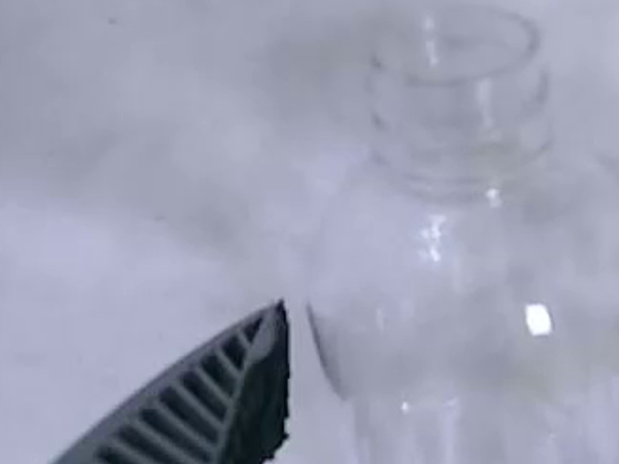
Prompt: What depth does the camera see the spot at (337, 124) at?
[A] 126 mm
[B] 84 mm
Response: [A]

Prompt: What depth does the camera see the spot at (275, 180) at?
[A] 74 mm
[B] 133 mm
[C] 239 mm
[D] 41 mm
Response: [B]

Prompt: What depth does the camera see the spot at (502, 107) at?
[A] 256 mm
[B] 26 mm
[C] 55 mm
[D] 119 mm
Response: [D]

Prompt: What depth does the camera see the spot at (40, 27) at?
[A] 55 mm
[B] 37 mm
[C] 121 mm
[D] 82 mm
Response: [C]

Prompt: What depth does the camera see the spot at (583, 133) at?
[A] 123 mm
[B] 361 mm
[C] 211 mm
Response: [A]

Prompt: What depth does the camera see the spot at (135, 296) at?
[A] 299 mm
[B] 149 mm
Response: [B]

